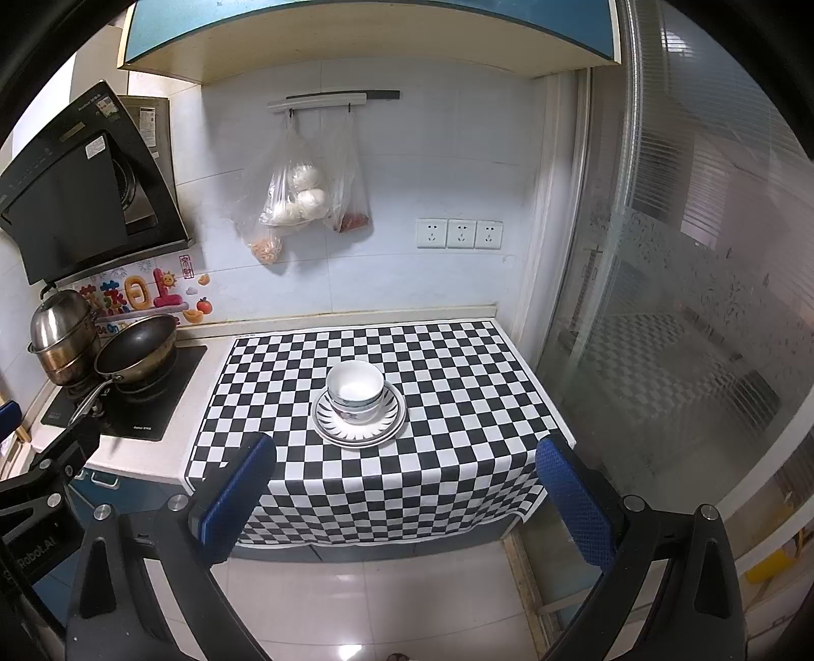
Estimate the white bowl at (354, 384)'s real width, not how big it looks in the image. Roughly is fine.
About 10 cm
Estimate depth: the white bowl at (354, 384). Roughly is fine.
About 57 cm
Range to the black cooktop? Roughly is fine.
About 57 cm
